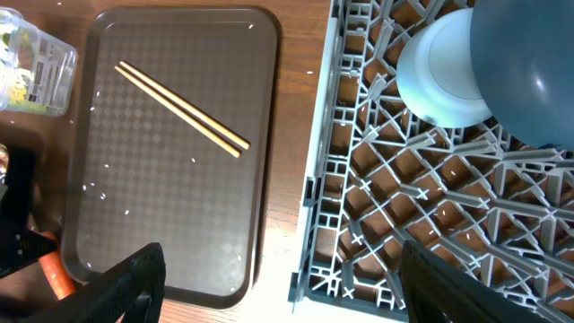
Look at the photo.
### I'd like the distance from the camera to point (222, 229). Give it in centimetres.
Approximately 40.0 cm

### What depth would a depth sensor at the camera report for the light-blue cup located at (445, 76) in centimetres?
Approximately 26.7 cm

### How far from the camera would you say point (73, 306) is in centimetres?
Approximately 5.8 cm

